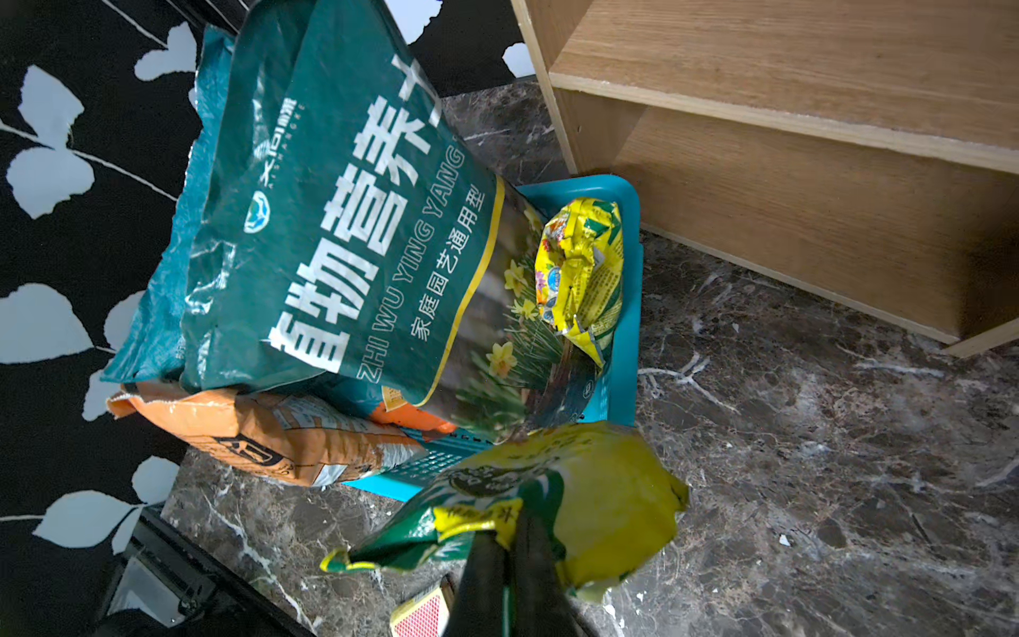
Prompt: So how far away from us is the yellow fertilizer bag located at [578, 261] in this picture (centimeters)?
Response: 21.3

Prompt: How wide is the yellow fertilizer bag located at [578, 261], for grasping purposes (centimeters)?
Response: 5.4

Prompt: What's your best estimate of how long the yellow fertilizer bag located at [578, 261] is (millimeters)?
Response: 93

